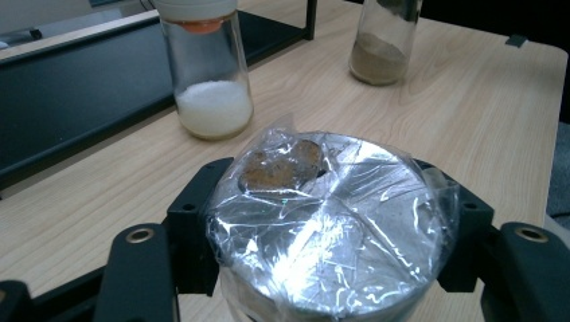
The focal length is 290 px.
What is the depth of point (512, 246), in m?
0.061
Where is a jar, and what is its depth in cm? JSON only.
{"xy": [200, 23], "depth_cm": 22.6}
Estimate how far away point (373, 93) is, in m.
0.372
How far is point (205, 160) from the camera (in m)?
0.273
